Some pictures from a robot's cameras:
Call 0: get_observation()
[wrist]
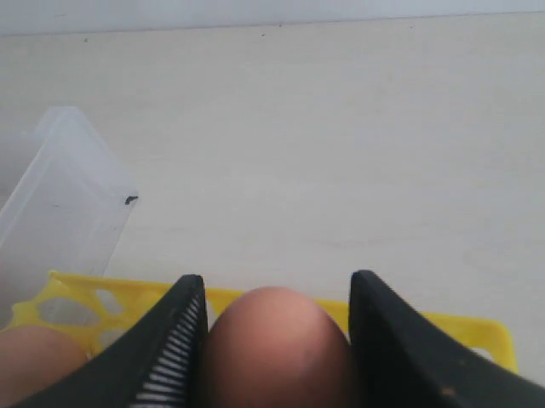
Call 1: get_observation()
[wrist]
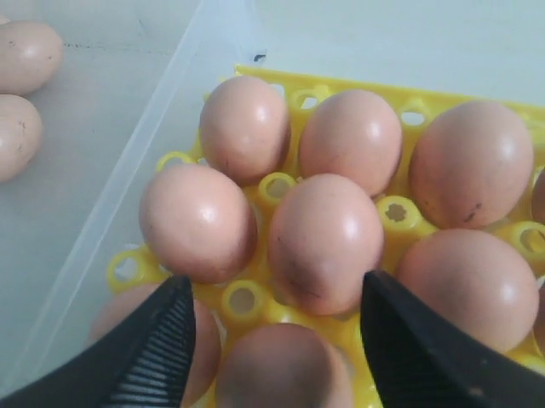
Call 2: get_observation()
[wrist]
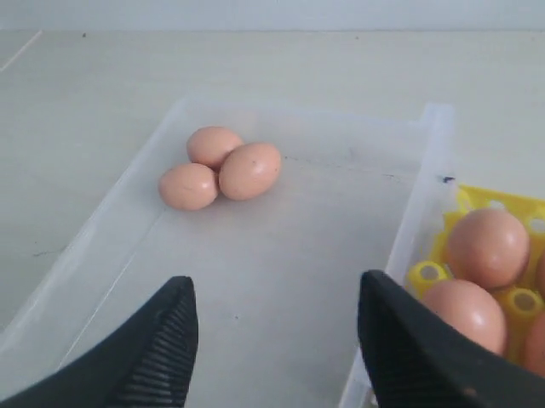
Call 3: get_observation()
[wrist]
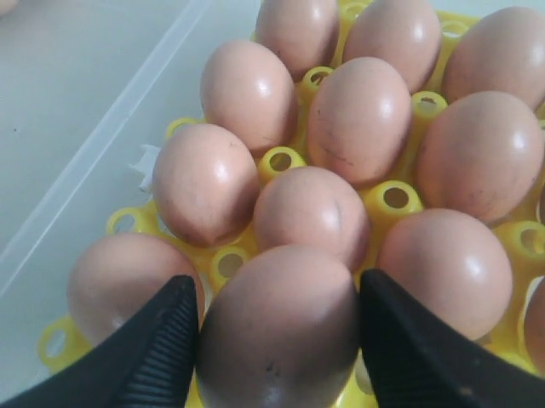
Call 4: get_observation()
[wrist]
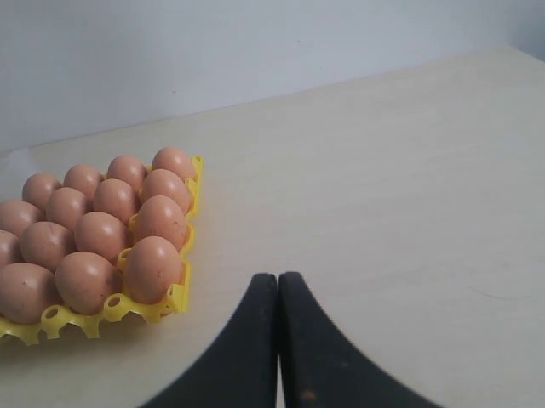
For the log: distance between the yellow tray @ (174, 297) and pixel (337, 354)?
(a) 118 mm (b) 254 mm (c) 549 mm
(b)
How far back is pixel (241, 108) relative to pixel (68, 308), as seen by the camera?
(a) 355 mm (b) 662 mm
(a)
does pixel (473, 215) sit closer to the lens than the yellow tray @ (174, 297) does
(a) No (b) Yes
(a)
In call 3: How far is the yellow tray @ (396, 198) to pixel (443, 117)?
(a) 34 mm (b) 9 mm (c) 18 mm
(a)
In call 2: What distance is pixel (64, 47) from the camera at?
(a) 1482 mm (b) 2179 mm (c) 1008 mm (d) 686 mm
(d)
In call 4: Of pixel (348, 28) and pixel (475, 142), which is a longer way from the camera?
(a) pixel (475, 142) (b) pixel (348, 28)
(b)
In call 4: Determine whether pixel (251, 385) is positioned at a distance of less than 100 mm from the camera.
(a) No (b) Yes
(b)
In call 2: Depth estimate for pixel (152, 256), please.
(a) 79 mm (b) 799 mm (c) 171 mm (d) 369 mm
(d)
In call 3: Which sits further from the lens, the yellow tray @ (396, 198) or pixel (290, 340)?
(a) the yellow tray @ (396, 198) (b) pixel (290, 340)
(a)
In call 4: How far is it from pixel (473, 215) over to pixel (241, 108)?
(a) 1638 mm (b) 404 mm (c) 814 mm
(b)
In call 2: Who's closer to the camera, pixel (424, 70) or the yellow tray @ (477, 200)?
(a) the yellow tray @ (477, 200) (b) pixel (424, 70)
(a)
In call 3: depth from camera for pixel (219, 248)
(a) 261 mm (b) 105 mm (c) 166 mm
(c)
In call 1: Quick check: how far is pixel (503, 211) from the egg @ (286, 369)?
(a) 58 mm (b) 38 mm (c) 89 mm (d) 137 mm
(c)
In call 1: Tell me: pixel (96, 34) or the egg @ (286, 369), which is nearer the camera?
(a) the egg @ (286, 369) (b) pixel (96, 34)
(a)
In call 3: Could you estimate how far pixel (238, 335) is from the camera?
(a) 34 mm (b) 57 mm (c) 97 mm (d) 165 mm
(c)
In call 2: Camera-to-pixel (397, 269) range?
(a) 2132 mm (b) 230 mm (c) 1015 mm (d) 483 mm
(b)
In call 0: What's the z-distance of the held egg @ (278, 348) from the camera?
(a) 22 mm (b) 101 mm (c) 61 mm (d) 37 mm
(b)
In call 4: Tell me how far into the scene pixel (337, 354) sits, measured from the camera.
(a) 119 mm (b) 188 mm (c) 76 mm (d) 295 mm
(c)
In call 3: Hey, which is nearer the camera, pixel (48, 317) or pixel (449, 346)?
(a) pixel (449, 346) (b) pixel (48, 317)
(a)
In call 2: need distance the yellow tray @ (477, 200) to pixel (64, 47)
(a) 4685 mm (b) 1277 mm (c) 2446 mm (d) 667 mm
(d)
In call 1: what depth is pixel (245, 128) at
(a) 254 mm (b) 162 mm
(b)
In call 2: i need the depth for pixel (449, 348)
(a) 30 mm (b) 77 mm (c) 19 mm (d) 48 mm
(b)
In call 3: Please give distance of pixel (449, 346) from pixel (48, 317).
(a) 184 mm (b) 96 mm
(a)
